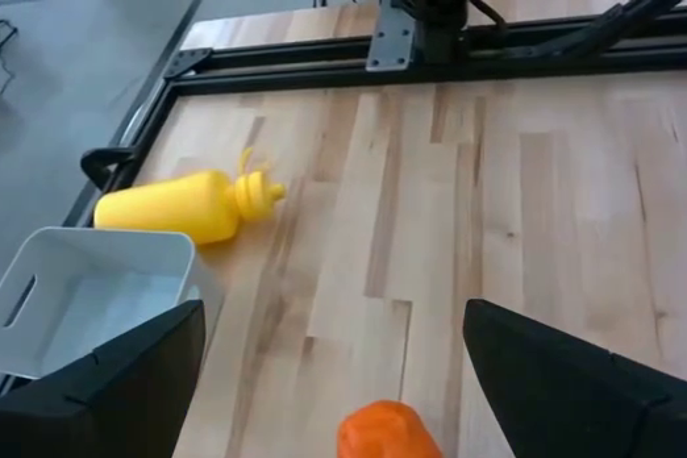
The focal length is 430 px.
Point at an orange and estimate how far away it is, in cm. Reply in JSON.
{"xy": [391, 441], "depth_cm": 26.2}
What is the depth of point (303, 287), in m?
0.403
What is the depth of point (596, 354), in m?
0.075
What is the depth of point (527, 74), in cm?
46.3
